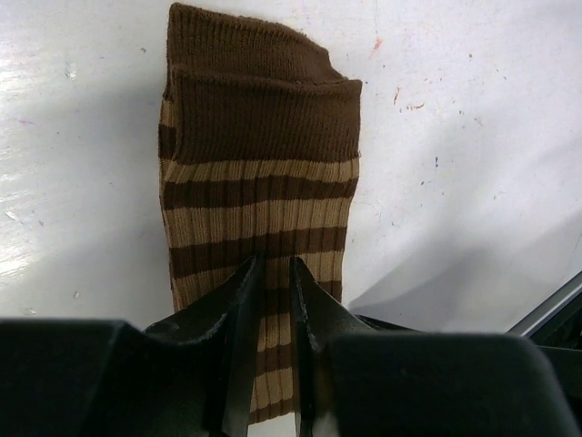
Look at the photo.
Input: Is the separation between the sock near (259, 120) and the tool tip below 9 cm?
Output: yes
